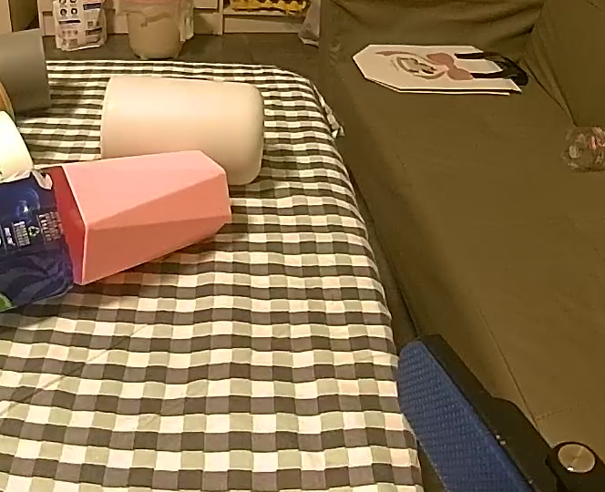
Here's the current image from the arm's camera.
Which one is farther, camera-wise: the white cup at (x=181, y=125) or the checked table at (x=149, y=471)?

The white cup.

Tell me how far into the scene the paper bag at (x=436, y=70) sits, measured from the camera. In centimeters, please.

About 108.6 cm.

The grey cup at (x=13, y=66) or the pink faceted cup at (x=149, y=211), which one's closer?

The pink faceted cup.

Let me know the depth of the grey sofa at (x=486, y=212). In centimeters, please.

About 74.8 cm.

